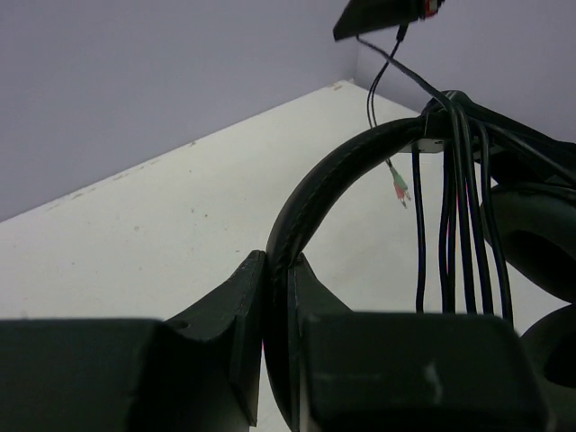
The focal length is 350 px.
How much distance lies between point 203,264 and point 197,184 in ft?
0.60

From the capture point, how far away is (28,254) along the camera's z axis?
50.9 cm

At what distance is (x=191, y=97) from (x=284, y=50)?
0.769 ft

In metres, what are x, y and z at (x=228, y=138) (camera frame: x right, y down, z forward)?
(-0.128, -0.169, 0.721)

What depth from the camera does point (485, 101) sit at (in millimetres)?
706

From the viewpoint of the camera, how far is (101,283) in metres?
0.47

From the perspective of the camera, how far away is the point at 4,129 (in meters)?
0.50

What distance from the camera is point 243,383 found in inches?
3.07

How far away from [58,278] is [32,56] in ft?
1.01

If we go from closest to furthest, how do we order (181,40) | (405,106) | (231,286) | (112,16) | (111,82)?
1. (231,286)
2. (112,16)
3. (111,82)
4. (181,40)
5. (405,106)

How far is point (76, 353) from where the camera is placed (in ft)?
0.11

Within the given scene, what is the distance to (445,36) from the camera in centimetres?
71.2

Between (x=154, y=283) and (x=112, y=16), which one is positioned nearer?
(x=154, y=283)

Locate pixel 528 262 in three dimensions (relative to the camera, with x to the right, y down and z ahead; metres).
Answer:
(0.116, 0.020, 0.170)

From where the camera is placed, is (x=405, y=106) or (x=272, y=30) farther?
(x=405, y=106)

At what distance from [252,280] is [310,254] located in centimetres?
39.7

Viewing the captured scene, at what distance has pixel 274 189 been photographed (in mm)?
605
